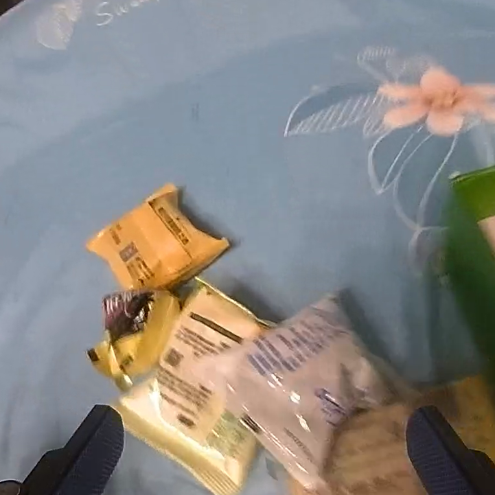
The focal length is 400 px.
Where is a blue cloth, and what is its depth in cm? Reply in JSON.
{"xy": [269, 51], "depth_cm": 39.1}
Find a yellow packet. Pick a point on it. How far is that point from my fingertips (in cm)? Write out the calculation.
Where the fingertips would meet: pixel (268, 410), depth ≈ 12.9 cm
Yellow packet: pixel (154, 247), depth ≈ 25.3 cm
Forward = object depth − fingertip depth = 25.3 − 12.9 = 12.4 cm
Right of the fingertips ≈ -7.3 cm
Down from the fingertips ≈ -7.1 cm
Distance = √(forward² + right² + down²) = √(12.4² + (-7.3)² + (-7.1)²) = 16.0 cm
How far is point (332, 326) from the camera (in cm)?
17.7
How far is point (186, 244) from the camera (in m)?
0.25
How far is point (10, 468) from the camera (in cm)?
23.5
